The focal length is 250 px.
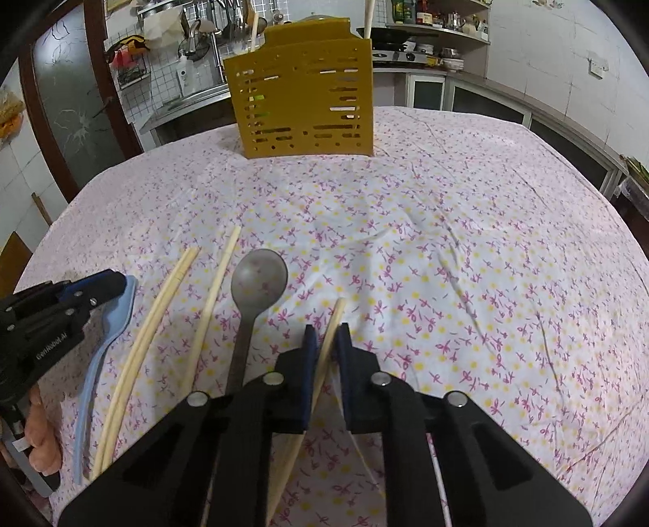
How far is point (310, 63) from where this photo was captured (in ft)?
0.588

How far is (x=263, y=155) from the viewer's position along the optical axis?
10.48 inches

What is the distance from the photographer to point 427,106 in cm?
109.9

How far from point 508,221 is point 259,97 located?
26.5cm

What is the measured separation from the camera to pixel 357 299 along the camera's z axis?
0.136 m

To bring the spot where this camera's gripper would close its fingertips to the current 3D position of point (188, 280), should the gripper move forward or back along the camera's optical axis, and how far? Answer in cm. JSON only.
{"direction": "forward", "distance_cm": 2.6}

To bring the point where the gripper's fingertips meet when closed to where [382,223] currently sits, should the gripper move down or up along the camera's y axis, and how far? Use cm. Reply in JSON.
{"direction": "up", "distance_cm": 6.6}

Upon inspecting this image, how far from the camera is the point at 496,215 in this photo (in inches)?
6.77

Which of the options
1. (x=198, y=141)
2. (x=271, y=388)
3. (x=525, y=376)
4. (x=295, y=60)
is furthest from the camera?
(x=198, y=141)

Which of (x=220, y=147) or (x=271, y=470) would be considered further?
(x=220, y=147)

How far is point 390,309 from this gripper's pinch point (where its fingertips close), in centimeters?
3.6

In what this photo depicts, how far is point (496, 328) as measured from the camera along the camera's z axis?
0.114 meters

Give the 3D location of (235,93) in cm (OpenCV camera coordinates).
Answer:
(-9.6, -18.4, 20.8)

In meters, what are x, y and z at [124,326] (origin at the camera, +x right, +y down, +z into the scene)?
(-0.143, 0.043, 0.132)

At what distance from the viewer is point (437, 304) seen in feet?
0.421

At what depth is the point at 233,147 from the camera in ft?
0.964

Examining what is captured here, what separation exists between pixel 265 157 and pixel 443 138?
22.9 cm

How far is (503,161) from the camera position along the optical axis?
23.3 cm

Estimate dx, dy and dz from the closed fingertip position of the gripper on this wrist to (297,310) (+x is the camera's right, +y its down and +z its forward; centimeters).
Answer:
(-1.7, -1.2, 0.6)

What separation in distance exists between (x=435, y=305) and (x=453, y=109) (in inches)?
59.10

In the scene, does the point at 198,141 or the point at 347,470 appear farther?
the point at 198,141

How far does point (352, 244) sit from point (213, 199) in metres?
0.143

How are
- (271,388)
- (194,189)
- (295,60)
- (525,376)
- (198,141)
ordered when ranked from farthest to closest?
(198,141), (194,189), (295,60), (525,376), (271,388)

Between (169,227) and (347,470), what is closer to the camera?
(347,470)

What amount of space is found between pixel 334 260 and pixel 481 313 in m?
0.095

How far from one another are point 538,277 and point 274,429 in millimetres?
184

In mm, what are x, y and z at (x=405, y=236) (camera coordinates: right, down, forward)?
(55, -20, 163)
